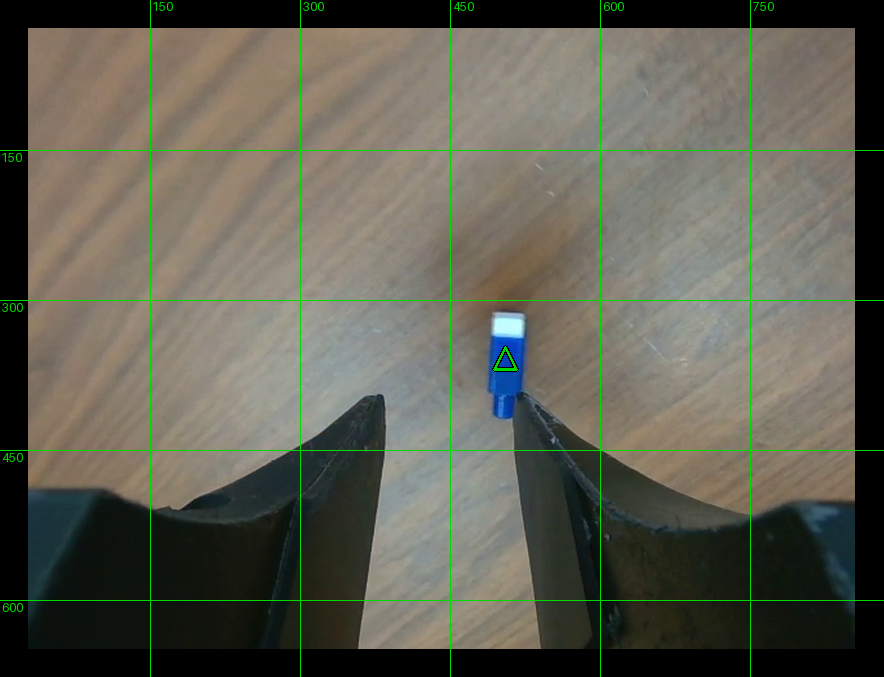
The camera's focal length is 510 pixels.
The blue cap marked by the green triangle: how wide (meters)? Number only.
0.013
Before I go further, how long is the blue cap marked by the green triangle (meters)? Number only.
0.041
